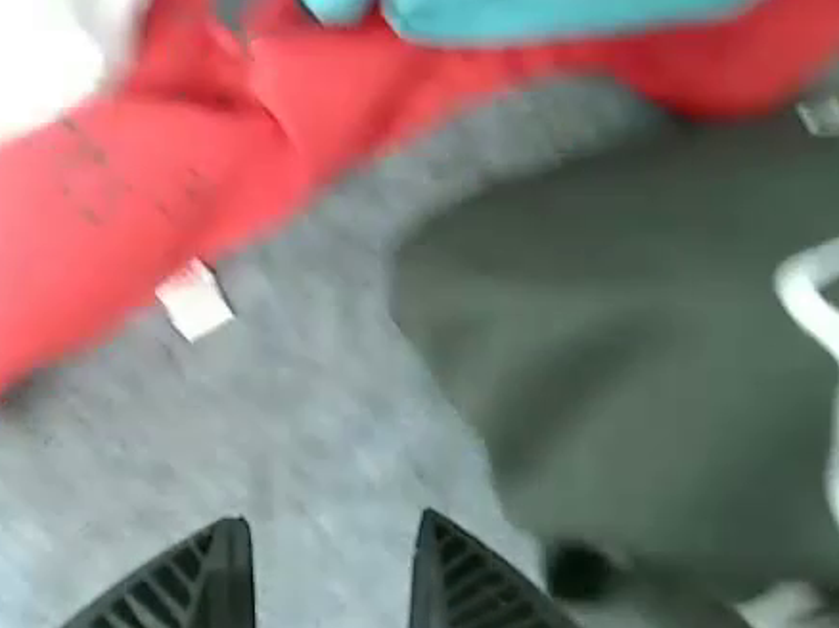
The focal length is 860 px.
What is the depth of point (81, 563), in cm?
23.1
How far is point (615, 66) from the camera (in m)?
0.201
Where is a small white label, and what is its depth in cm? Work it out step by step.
Position in the image: (196, 303)
Endpoints: (170, 315), (220, 286)
Span in pixels = √((220 - 170)² + (315 - 286)²) = 58 px
Physical span ≈ 1.5 cm
Depth = focal length × physical span / span in pixels = 860 × 1.5 / 58 = 22.2 cm
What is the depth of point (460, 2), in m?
0.178
